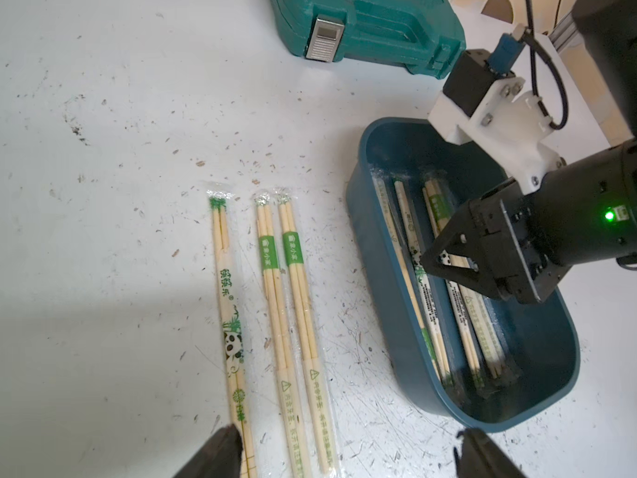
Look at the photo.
Forward gap along the gripper's pointing direction between gripper tips and the green tool case located at (400, 28)? Reply in plain English.
Answer: About 41.4 centimeters, forward only.
Give me the in-plane correction for aiming the gripper at the green tool case located at (400, 28). Reply in plain English.
Answer: Jog 6.2 centimeters to the right and 16.3 centimeters up.
